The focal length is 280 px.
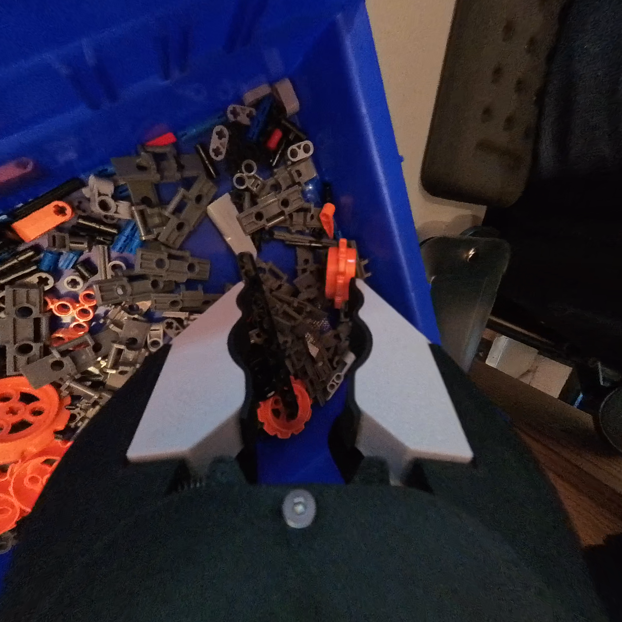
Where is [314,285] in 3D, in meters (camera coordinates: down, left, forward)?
(-0.017, -0.001, 0.183)

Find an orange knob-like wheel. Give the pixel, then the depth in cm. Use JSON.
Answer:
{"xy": [340, 272], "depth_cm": 14.5}

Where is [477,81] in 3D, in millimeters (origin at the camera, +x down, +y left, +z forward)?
(-143, -102, 181)

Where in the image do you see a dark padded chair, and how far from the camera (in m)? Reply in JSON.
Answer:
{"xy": [504, 95], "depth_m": 0.191}

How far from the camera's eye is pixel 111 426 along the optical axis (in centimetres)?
6.5

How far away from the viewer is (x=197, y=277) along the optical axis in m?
0.15

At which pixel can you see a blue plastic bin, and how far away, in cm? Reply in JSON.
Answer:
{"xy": [190, 54], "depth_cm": 8.2}

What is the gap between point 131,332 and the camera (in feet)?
0.45

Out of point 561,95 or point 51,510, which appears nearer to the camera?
point 51,510

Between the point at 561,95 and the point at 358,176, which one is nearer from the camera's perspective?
the point at 358,176

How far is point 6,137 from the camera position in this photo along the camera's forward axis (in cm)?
7.4

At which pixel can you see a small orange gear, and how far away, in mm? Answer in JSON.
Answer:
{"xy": [281, 414], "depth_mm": 188}

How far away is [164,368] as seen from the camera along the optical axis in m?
0.08

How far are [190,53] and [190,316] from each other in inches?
4.26

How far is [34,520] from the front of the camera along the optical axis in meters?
0.05

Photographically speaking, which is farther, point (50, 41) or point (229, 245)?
point (229, 245)

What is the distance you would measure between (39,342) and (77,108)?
0.332ft

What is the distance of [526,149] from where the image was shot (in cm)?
21.5

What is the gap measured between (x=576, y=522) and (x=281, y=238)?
41.3 cm

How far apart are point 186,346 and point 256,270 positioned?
3.03 inches

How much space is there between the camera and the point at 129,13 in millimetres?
59
